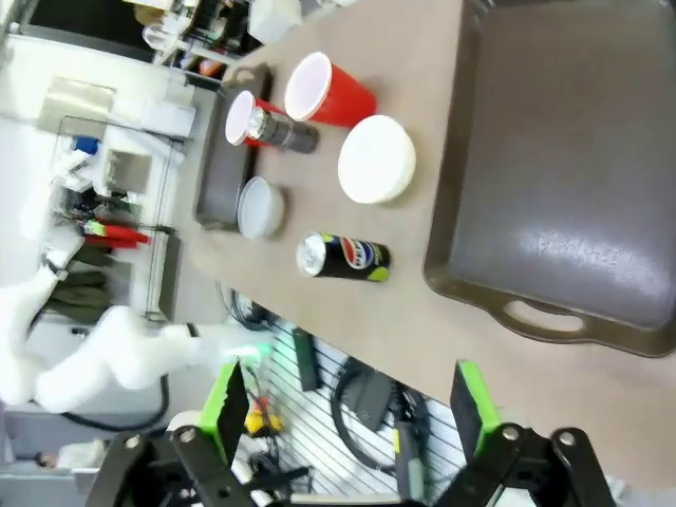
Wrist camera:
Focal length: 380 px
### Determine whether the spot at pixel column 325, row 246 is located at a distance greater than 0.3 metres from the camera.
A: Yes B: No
A

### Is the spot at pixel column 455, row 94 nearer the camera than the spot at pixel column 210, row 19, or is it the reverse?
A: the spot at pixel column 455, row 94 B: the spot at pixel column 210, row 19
A

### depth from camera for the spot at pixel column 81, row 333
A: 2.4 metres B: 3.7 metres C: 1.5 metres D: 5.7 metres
B

